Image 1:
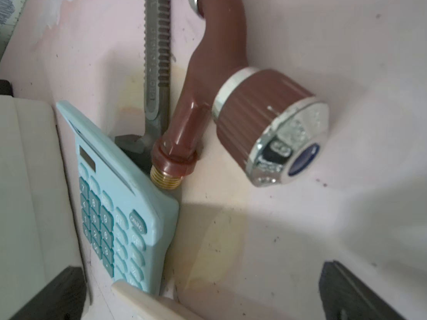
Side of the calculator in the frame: left.
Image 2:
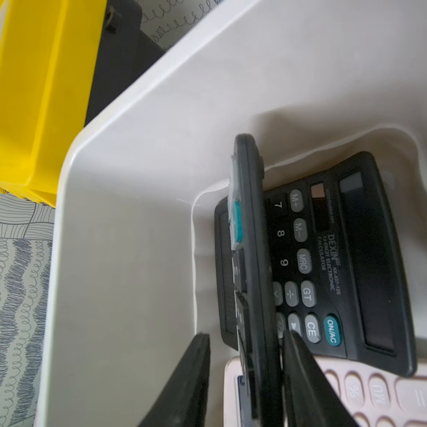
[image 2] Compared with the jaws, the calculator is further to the right in the image.
